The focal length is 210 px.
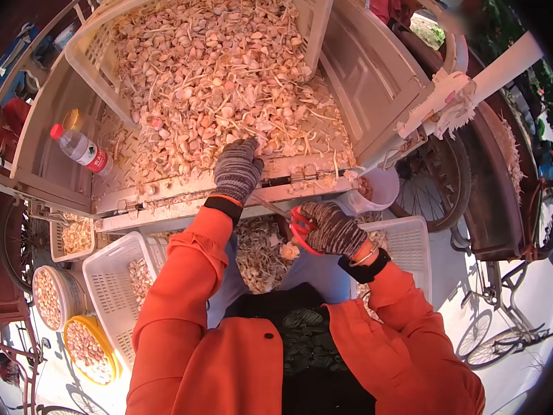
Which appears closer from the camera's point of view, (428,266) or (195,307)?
(195,307)

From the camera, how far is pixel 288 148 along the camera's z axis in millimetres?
476

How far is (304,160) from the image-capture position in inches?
19.11

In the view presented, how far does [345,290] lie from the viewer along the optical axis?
0.491 meters

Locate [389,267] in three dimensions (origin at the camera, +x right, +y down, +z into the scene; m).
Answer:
(0.193, 0.099, 0.312)

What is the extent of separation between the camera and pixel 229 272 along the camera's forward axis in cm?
48.1

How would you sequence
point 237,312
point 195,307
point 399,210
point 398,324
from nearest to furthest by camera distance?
point 195,307 → point 398,324 → point 237,312 → point 399,210

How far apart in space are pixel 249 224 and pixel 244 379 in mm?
718

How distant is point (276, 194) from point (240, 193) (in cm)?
13.6

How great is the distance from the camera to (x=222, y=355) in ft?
0.609

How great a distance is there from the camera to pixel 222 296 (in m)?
0.436

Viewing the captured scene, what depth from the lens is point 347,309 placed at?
289mm

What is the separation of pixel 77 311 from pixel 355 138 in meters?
1.288

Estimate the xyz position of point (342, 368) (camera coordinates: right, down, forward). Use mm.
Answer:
(81, 183, 184)

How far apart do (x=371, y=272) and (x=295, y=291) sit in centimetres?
22.4

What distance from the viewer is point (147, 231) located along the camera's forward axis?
659mm

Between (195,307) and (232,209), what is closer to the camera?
(195,307)

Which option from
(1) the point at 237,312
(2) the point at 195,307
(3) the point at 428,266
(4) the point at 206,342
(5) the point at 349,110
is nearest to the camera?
(4) the point at 206,342

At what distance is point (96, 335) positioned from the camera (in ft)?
1.519

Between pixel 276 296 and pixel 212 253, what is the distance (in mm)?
250

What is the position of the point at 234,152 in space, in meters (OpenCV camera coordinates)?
(-0.073, -0.097, 0.359)

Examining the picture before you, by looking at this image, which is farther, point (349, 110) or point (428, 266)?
point (428, 266)

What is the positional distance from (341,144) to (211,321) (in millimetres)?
515
